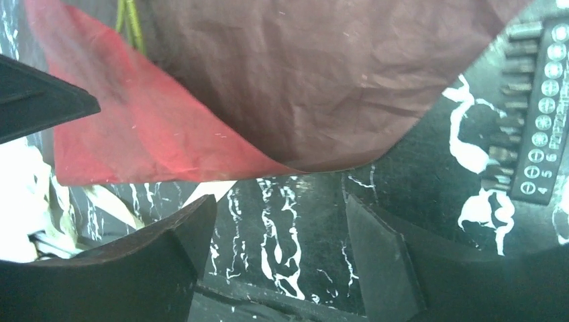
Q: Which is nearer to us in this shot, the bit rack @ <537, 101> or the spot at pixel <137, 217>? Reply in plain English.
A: The bit rack @ <537, 101> is closer.
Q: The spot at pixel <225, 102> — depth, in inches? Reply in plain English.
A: Depth: 9.1 in.
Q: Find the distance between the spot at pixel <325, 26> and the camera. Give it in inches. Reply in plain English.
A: I'd say 6.8 in.
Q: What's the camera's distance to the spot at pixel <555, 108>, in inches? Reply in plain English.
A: Approximately 4.6 in.
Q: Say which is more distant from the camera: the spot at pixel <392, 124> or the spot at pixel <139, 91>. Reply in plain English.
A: It's the spot at pixel <139, 91>.
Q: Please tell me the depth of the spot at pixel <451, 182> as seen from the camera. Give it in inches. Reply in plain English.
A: The spot at pixel <451, 182> sits about 5.9 in away.
